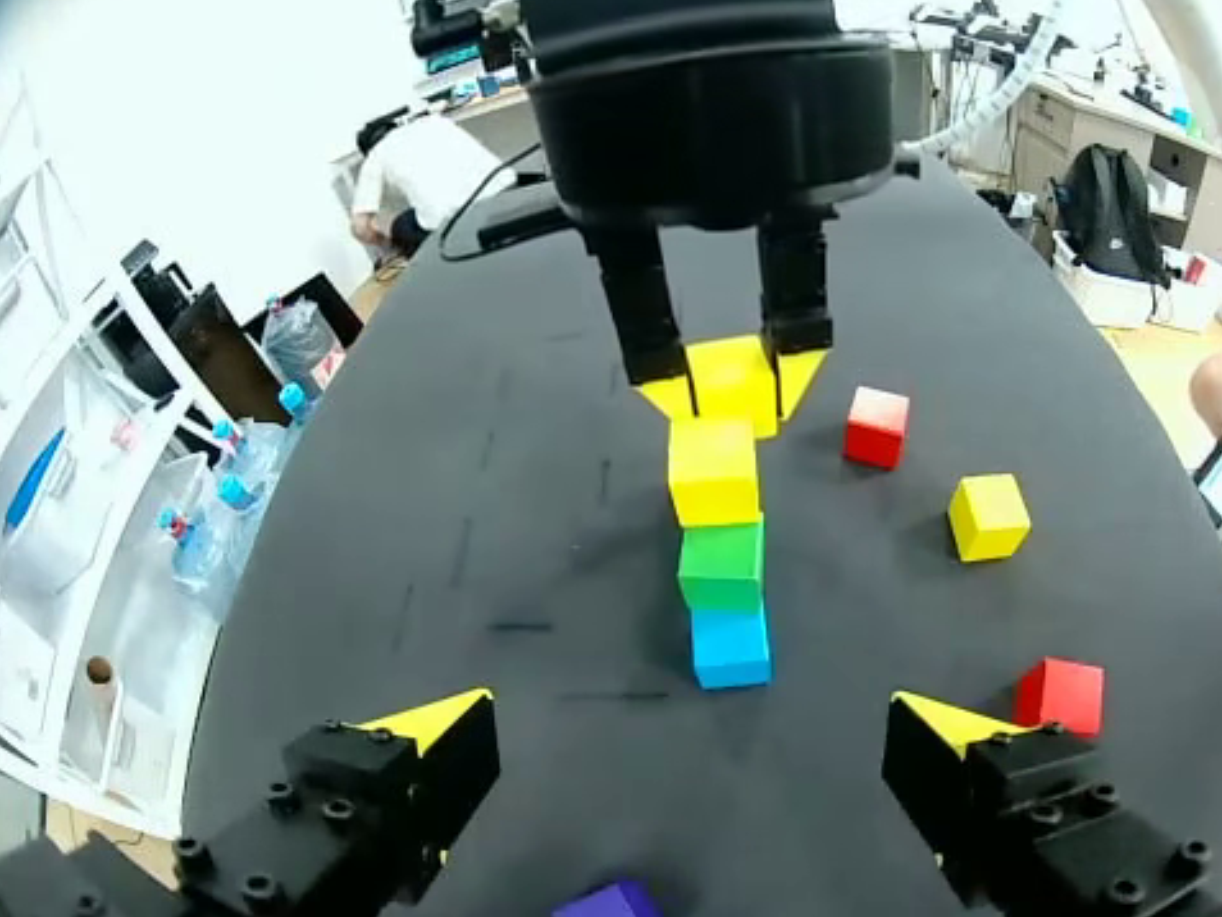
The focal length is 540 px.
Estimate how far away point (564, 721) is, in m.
0.226
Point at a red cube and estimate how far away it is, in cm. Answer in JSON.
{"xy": [877, 426], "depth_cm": 26.0}
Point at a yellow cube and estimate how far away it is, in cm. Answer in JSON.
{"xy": [990, 523], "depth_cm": 21.8}
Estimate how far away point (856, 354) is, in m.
0.337
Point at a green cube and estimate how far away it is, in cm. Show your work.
Position in the image: (723, 557)
Endpoints: (721, 526), (721, 610)
Span in pixels = 610 - 526 = 84 px
Actual span ≈ 3.3 cm
Distance = focal length × actual span / span in pixels = 540 × 3.3 / 84 = 21.2 cm
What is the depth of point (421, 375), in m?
0.404
